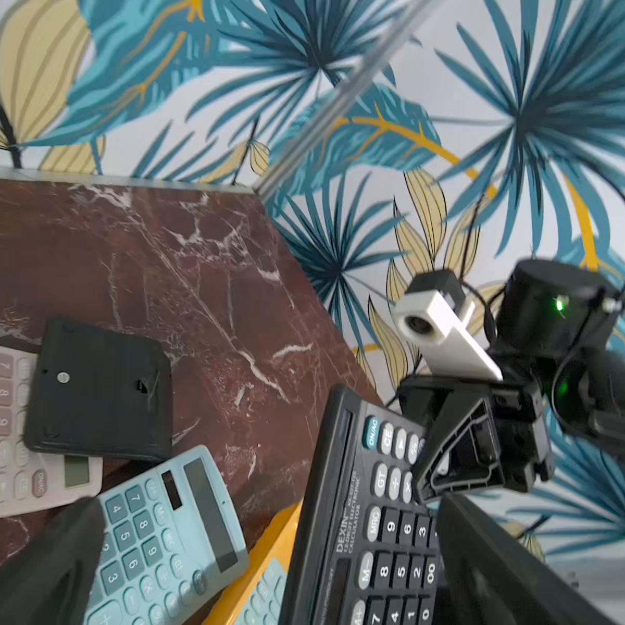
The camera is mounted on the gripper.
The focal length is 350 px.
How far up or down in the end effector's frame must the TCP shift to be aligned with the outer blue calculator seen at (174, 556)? down by 24 centimetres
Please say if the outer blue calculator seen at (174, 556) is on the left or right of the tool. left
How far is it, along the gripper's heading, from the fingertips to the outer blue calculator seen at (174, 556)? 12 centimetres
